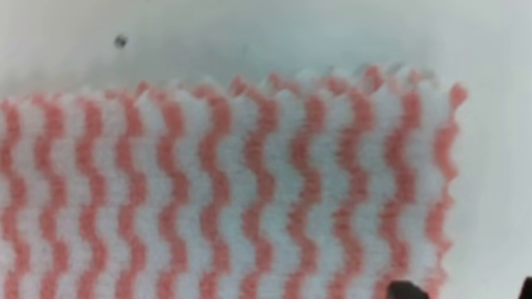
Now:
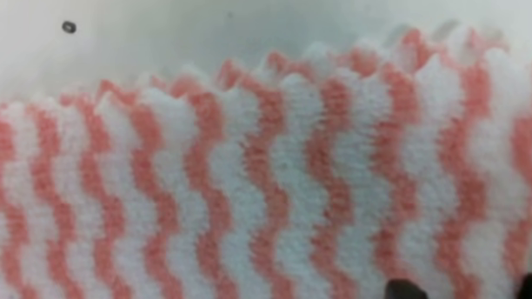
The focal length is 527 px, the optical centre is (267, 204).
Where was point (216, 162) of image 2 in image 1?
[222, 150]
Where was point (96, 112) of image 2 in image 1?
[134, 105]
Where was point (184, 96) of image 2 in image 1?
[204, 99]
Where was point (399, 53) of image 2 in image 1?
[361, 81]
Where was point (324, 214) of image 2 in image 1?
[300, 195]
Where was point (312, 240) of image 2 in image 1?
[289, 214]
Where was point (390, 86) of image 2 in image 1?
[354, 103]
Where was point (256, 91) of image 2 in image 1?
[257, 100]
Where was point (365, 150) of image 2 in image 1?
[333, 148]
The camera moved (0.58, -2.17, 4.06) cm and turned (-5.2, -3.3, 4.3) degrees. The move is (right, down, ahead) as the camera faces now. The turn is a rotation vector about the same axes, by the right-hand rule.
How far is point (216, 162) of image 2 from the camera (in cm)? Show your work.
Same point in image 1: (222, 150)
Lens distortion: small
Without the rotation = (222, 150) rotated by (5.2, 3.3, -4.3) degrees = (246, 104)
Shift in y = 104 − 162 = -58 px
Pixels from centre = 104 − 204 = -100 px
Depth = (focal length × move down − pixels from centre × move ahead) / shift = (527 × (-2.17) − (-100) × 4.06) / (-58) = (-1143.59 − (-406)) / (-58) = -737.59 / (-58) = 12.7 cm
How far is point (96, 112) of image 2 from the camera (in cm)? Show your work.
Same point in image 1: (134, 105)
Lens distortion: small
Without the rotation = (134, 105) rotated by (5.2, 3.3, -4.3) degrees = (155, 65)
Shift in x = 155 − 96 = 59 px
Pixels from centre = 155 − 267 = -112 px
Depth = (focal length × move right − pixels from centre × move ahead) / shift = (527 × 0.58 − (-112) × 4.06) / 59 = (305.66 − (-454.72)) / 59 = 760.38 / 59 = 12.9 cm
